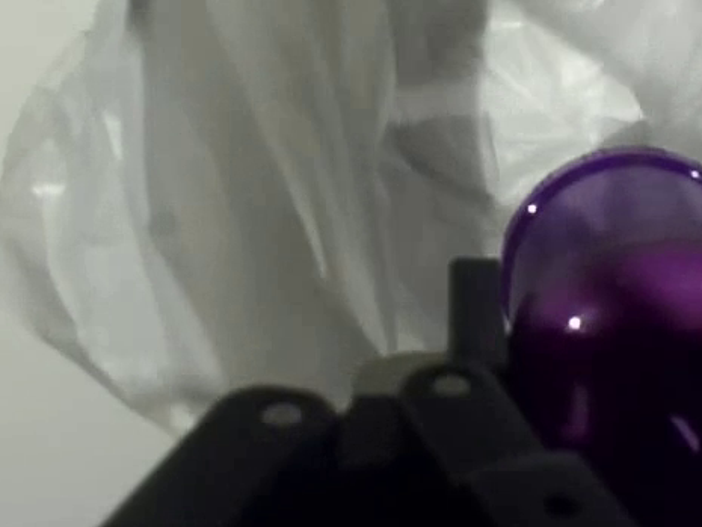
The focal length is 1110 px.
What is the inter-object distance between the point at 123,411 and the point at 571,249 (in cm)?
17.6

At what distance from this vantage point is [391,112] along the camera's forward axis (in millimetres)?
214

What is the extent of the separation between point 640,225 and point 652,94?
55 mm

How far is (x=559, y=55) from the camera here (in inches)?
8.17

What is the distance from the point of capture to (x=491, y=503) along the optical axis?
0.319ft

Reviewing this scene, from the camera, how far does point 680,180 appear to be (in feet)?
0.57

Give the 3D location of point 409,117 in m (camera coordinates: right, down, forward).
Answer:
(0.012, -0.029, 0.215)

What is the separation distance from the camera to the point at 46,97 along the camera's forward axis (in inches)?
9.87

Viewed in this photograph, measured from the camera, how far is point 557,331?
146 mm

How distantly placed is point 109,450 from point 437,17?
0.16m

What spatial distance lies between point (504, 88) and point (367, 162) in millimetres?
30

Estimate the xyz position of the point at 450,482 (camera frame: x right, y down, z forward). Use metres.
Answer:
(0.010, 0.020, 0.106)

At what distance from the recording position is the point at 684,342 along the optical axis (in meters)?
0.14

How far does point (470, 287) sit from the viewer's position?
0.15 m

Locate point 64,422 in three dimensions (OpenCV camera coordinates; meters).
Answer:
(-0.076, 0.042, 0.310)

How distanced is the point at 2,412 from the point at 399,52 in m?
0.17

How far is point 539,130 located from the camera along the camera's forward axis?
0.21 meters

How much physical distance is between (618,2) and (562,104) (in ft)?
0.07
